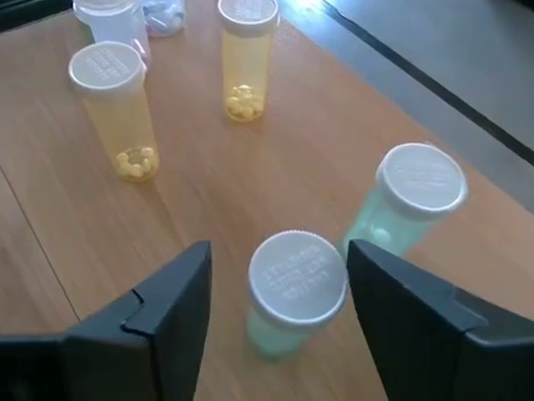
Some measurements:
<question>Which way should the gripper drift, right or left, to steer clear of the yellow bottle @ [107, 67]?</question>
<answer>right</answer>
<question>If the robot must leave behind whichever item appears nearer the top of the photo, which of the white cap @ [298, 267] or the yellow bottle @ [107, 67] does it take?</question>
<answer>the white cap</answer>
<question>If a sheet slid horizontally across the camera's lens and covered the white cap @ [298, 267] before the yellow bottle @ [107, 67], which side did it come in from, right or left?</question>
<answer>right</answer>
